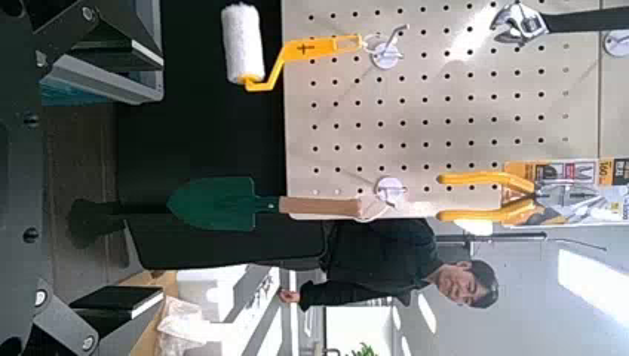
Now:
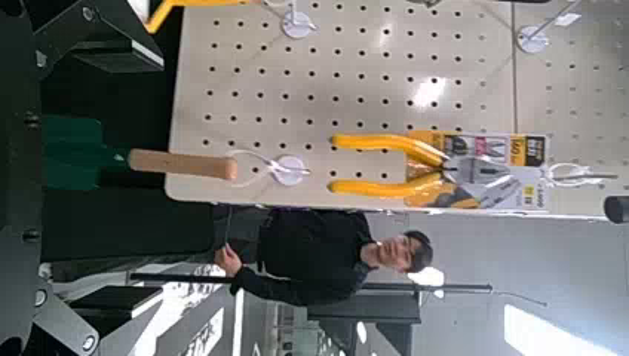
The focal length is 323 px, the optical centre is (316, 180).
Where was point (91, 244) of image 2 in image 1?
[230, 254]
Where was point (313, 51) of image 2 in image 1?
[402, 79]
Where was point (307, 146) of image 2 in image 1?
[403, 167]
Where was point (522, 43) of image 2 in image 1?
[610, 47]
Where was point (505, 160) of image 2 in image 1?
[592, 182]
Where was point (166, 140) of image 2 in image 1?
[284, 171]
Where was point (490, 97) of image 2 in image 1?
[573, 106]
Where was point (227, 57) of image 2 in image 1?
[326, 92]
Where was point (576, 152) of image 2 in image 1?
out of view
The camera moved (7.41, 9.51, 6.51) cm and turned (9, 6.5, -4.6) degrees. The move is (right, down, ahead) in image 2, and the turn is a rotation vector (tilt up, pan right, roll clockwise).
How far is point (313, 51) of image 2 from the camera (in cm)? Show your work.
Same point in image 1: (402, 79)
Lens distortion: small
Corrected for the turn = (402, 79) rotated by (-9, -6.5, 4.6) degrees = (367, 140)
Parallax in y = 140 - 51 = 89 px
Pixels from centre = 140 - 180 = -40 px
Depth = (focal length · move down - pixels from centre · move ahead) / parallax = (323 · 9.51 - (-40) · 6.51) / 89 = (3071.73 - (-260.4)) / 89 = 3332.13 / 89 = 37.4 cm
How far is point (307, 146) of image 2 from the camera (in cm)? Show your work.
Same point in image 1: (403, 167)
Lens distortion: small
Corrected for the turn = (403, 167) rotated by (-9, -6.5, 4.6) degrees = (364, 223)
Parallax in y = 223 - 146 = 77 px
Pixels from centre = 223 - 180 = 43 px
Depth = (focal length · move down - pixels from centre · move ahead) / parallax = (323 · 9.51 - 43 · 6.51) / 77 = (3071.73 - 279.93) / 77 = 2791.8 / 77 = 36.3 cm
